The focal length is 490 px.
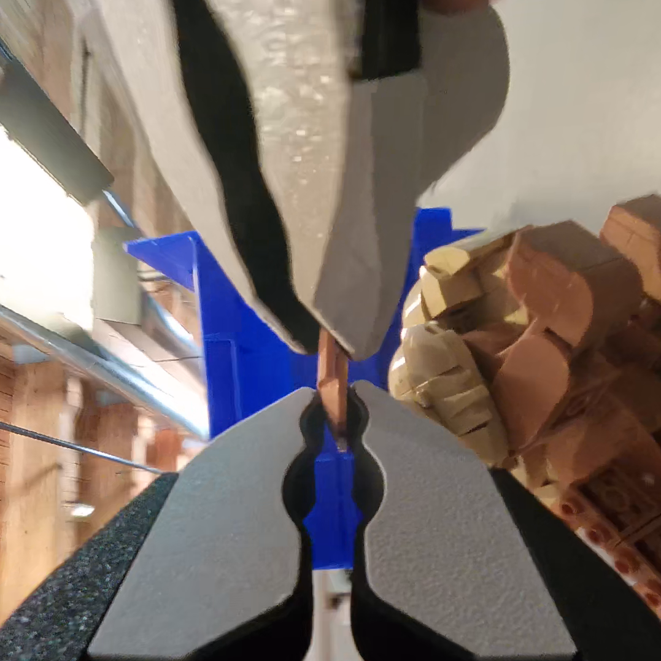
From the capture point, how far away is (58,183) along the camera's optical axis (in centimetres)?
81.4

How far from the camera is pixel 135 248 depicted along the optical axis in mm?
329

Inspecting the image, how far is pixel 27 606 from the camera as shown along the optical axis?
6.3cm

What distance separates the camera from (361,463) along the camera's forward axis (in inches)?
3.84

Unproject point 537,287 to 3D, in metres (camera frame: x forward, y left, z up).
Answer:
(0.107, -0.044, 0.007)

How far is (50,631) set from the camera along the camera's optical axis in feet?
0.196

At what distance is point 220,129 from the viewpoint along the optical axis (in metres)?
0.108

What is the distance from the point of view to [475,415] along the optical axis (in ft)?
0.385

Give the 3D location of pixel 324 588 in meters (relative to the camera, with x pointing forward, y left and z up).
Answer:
(0.574, 0.006, -0.331)

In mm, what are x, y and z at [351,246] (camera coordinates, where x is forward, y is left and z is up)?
(92, -4, 13)

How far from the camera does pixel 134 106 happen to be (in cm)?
11.9

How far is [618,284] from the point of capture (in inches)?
3.97
